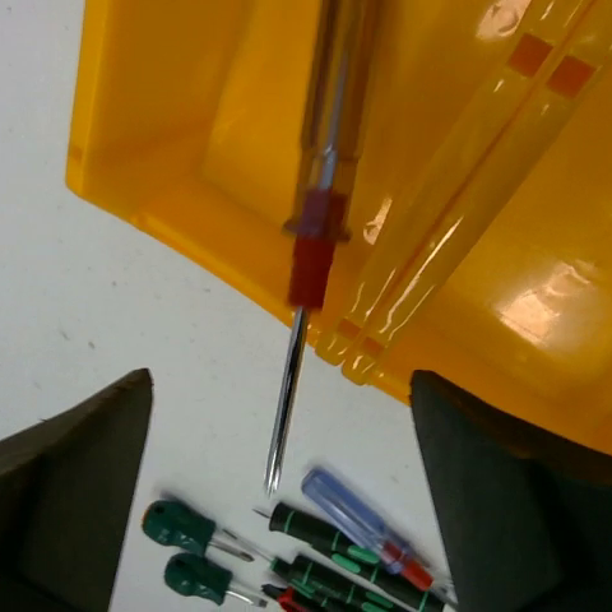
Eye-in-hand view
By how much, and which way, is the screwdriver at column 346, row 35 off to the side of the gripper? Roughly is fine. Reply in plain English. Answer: Roughly 2 centimetres right for the screwdriver at column 346, row 35.
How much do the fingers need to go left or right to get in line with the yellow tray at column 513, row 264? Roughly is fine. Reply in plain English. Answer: That's 9 centimetres right.
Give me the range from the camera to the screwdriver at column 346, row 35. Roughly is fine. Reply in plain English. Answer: Its depth is about 17 centimetres.
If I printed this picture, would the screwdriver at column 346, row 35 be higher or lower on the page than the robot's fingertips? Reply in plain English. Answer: In the picture, the screwdriver at column 346, row 35 appears higher than the robot's fingertips.
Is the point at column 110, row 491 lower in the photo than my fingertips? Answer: Yes.
